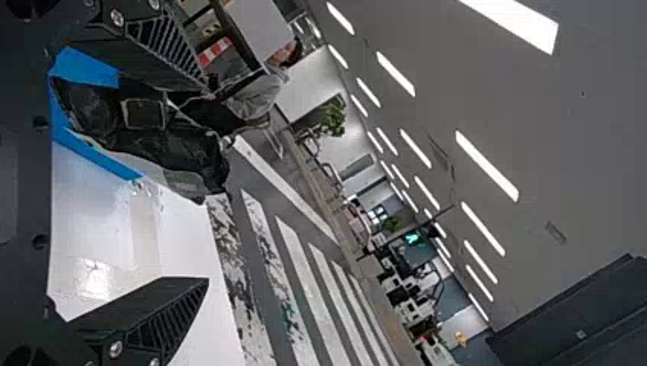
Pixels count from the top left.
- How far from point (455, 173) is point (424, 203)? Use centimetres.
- Close to 196.3 cm.
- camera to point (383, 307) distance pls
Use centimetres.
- Point (383, 307) sits about 700.4 cm away.
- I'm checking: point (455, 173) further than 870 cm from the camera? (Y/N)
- N
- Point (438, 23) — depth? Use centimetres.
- The depth is 366.9 cm.
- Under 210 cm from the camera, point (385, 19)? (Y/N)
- N
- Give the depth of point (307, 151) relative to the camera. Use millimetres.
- 7051 mm from the camera.
